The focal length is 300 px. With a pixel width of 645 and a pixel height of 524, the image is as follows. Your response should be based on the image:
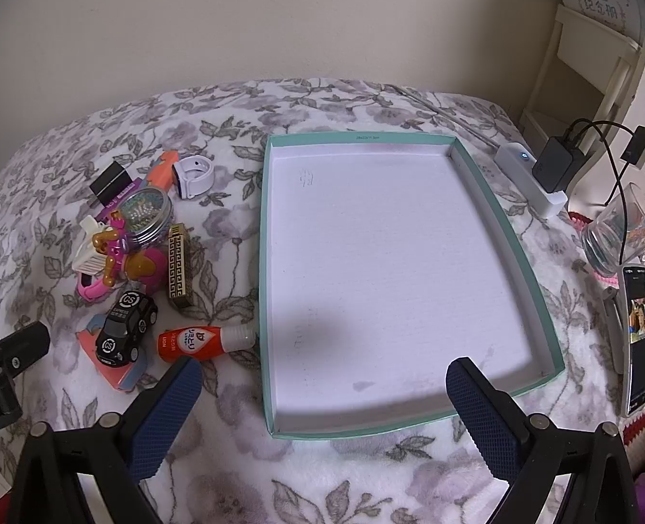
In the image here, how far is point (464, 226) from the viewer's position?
0.907ft

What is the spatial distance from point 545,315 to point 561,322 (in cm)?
5.5

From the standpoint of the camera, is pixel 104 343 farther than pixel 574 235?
No

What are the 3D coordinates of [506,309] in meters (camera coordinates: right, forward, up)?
(0.165, 0.226, -0.042)

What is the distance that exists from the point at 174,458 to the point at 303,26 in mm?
605

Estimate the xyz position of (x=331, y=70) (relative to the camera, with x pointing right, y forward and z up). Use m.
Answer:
(0.016, 0.461, 0.353)

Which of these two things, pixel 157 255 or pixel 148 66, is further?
pixel 148 66

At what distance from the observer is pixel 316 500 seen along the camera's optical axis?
150mm

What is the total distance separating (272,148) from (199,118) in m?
0.18

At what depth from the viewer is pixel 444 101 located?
1.440ft

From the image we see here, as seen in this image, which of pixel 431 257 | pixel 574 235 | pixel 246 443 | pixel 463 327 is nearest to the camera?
pixel 246 443

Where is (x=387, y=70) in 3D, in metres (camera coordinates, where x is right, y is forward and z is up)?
(0.119, 0.455, 0.355)

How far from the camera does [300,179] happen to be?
307 millimetres

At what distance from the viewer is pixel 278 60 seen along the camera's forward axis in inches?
17.49

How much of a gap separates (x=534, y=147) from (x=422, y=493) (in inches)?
23.92

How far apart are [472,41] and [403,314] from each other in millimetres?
526

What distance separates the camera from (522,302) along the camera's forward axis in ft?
0.75

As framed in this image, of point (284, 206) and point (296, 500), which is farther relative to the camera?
point (284, 206)

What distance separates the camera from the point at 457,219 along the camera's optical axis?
281 mm

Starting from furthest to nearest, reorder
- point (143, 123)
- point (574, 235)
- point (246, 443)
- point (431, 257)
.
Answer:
point (143, 123) > point (574, 235) > point (431, 257) > point (246, 443)

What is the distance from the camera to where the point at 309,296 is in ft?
0.77

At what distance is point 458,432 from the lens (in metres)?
0.17
